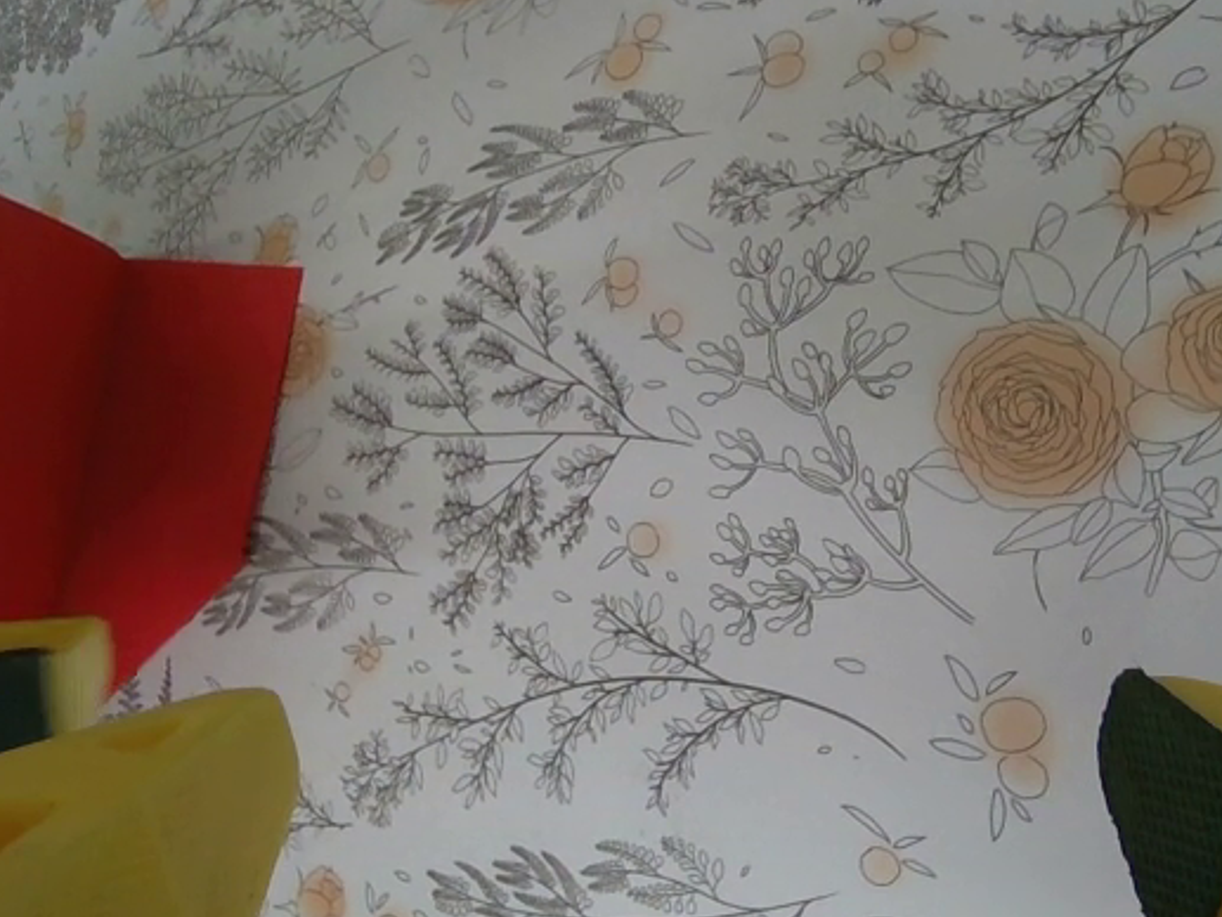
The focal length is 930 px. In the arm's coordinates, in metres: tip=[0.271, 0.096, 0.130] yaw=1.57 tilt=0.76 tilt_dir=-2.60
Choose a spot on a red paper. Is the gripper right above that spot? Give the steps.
Red paper: pixel (109, 398)
Where the gripper would land: (943, 629)
Offset right in the image ≈ -0.285 m
Offset up in the image ≈ 0.074 m
Image right, in the arm's axes = (cos(yaw), sin(yaw)) = (cos(1.57), sin(1.57)) = (0.001, 1.000)
Image up, in the arm's axes = (-sin(yaw), cos(yaw)) = (-1.000, 0.001)
Move = offset right * image right + offset up * image up = -0.285 * (0.001, 1.000) + 0.074 * (-1.000, 0.001) = (-0.074, -0.285) m
Goal = tip + move = (0.271, 0.096) + (-0.074, -0.285) = (0.197, -0.189) m
Length of the move = sqrt((-0.074)^2 + (-0.285)^2) = 0.294 m
Lined up (within 0.02 m)? 0.294 >= 0.02, so no
